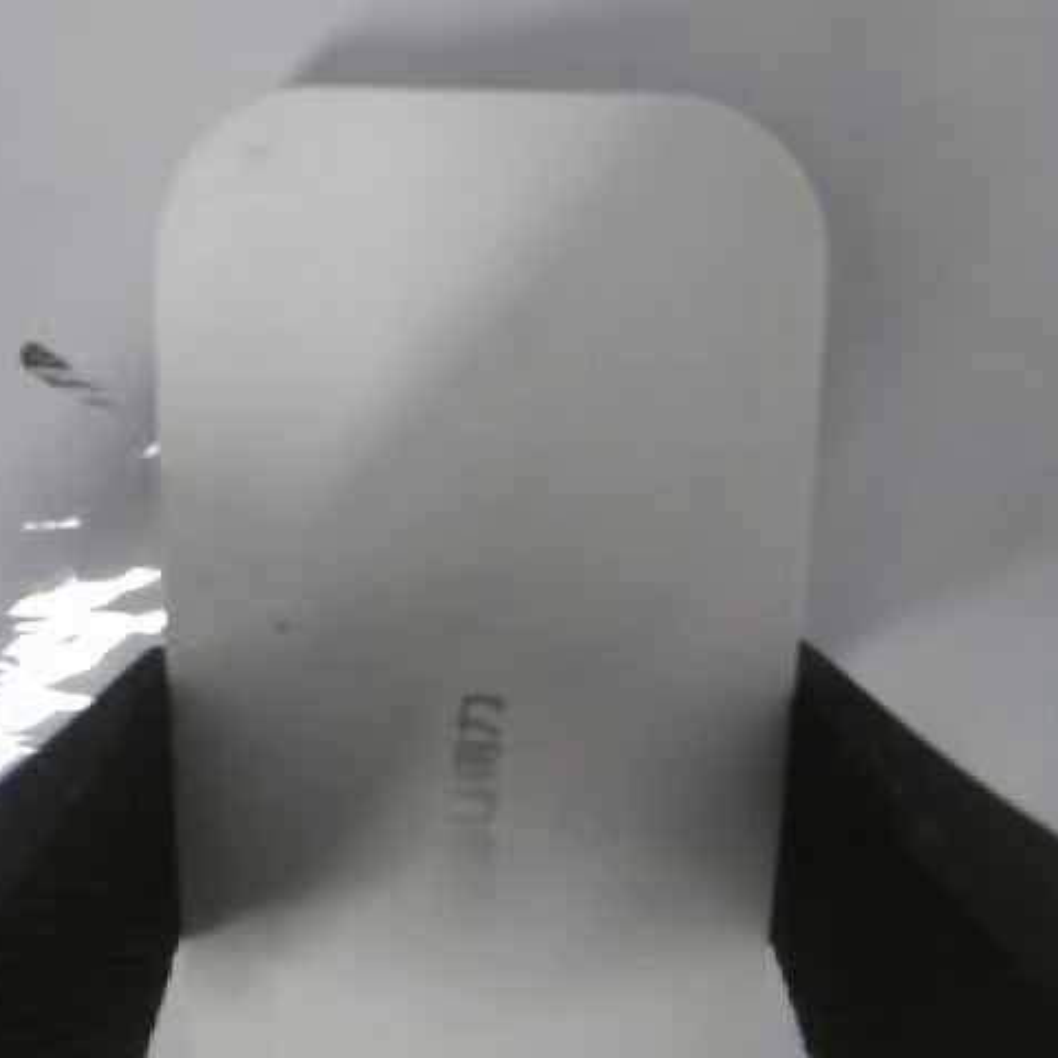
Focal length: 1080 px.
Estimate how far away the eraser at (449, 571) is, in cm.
10.3
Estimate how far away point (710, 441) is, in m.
0.101
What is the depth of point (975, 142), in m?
0.140
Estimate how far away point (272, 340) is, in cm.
10.0
